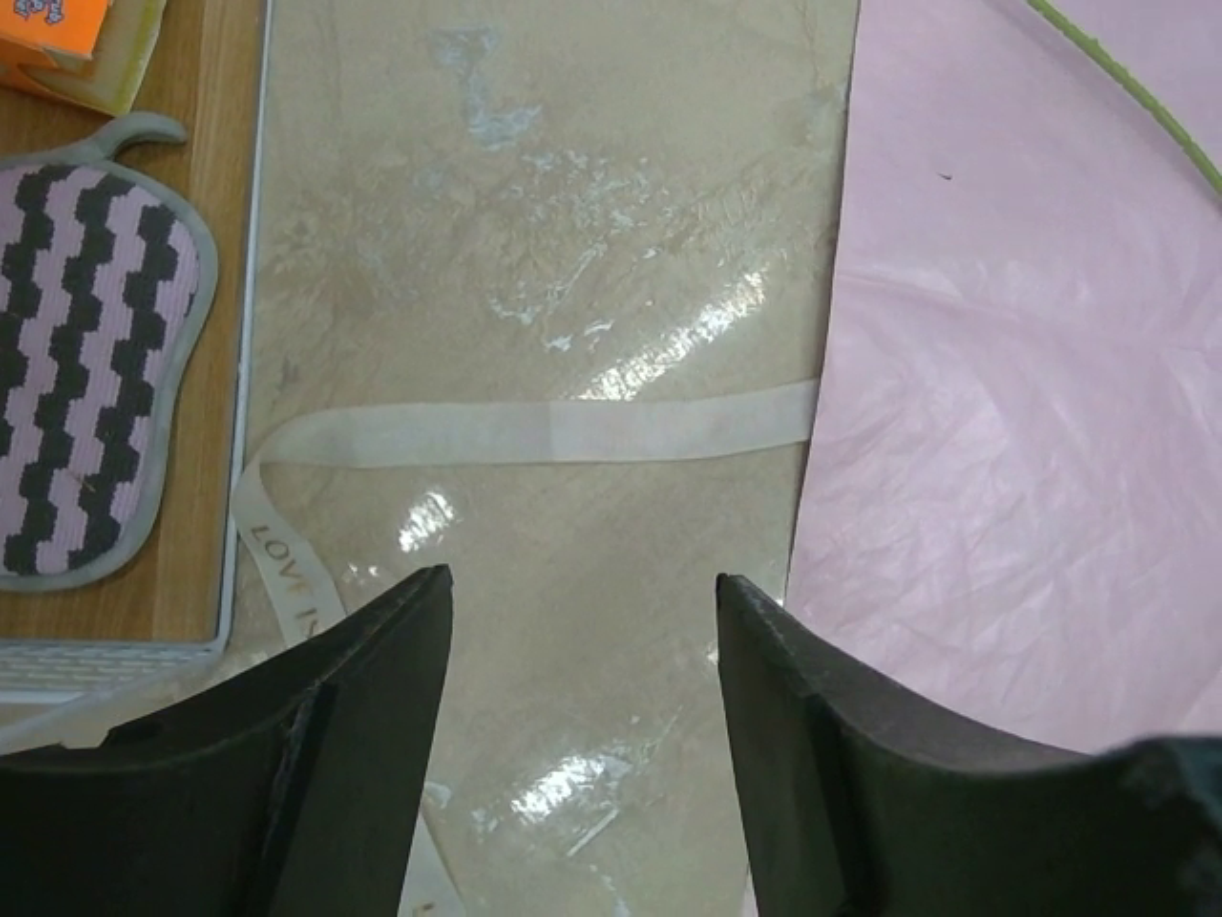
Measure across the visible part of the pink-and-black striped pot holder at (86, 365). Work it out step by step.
Real span ≈ 16.2 cm
Edge pixels: (109, 123), (109, 574)
Span in pixels = 574 − 123 = 451 px
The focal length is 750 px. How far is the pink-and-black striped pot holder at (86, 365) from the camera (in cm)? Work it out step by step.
Depth = focal length × real span ÷ span in pixels = 750 × 16.2 ÷ 451 = 26.9 cm
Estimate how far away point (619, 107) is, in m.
0.32
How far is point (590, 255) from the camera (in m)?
0.31
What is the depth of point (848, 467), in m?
0.32
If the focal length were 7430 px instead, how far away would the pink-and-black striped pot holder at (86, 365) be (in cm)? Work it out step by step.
Depth = focal length × real span ÷ span in pixels = 7430 × 16.2 ÷ 451 = 266.9 cm
